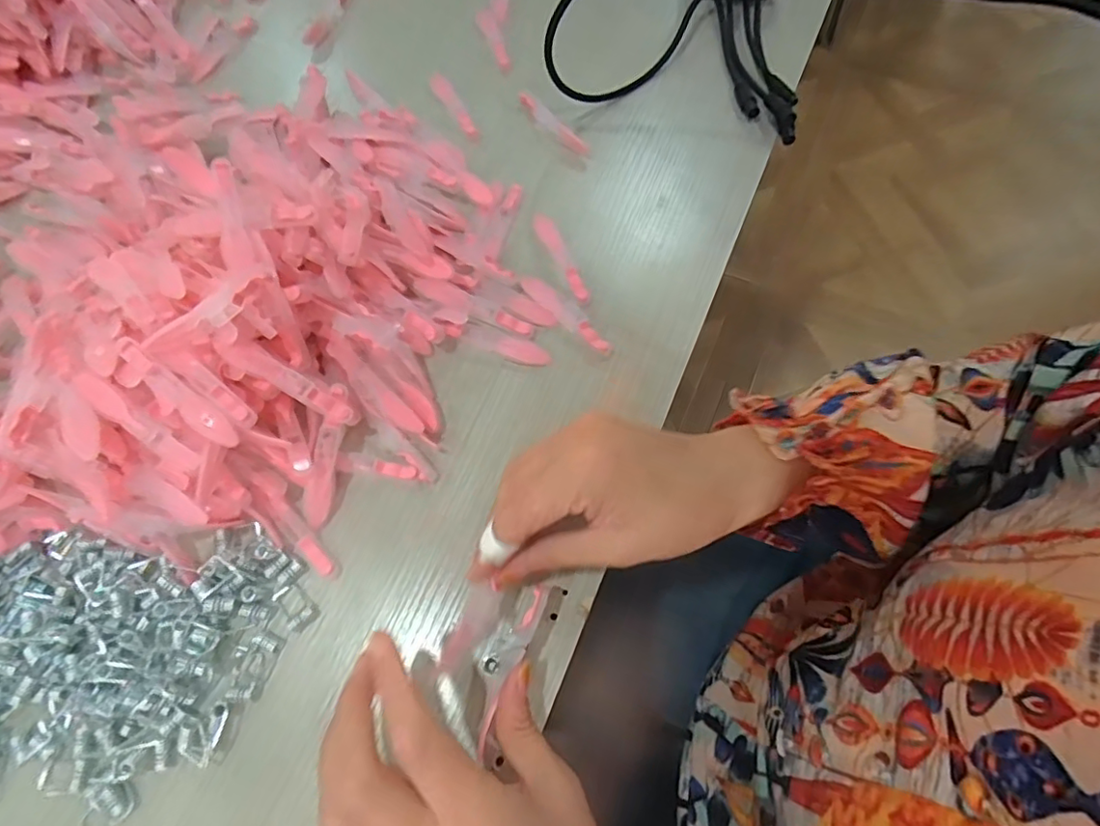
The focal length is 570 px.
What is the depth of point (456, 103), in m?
0.42
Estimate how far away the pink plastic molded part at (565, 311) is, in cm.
35.6
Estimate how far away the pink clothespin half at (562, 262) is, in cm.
37.3
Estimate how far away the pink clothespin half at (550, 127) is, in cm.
42.1
